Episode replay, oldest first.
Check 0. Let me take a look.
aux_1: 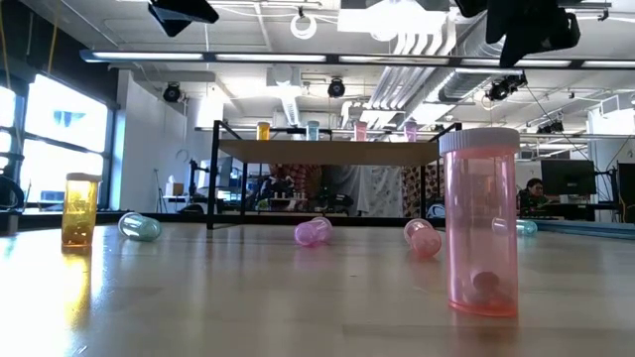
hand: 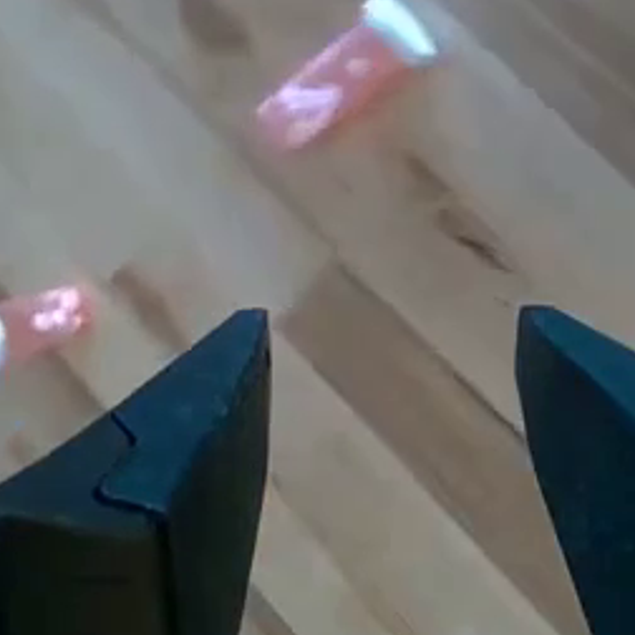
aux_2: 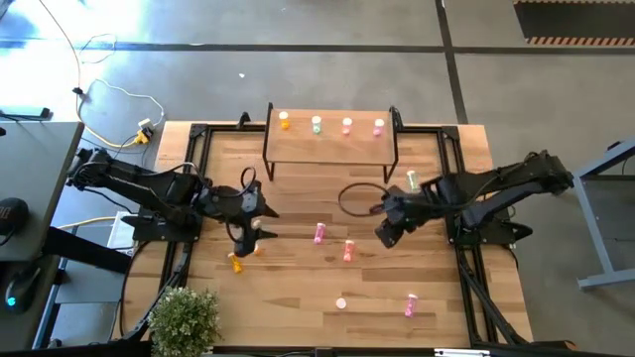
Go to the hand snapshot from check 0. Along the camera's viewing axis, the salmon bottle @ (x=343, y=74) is 30.4 cm out.
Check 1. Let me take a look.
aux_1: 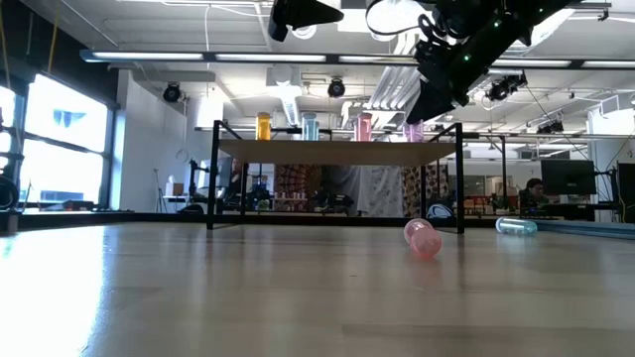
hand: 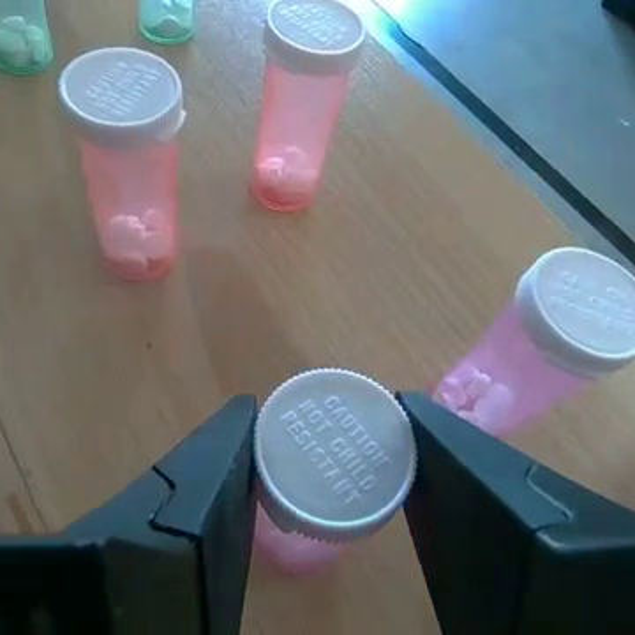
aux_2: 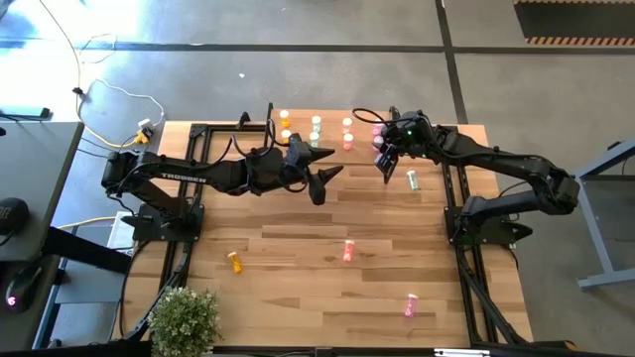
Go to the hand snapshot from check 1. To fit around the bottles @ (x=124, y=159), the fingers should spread 2.4 cm.
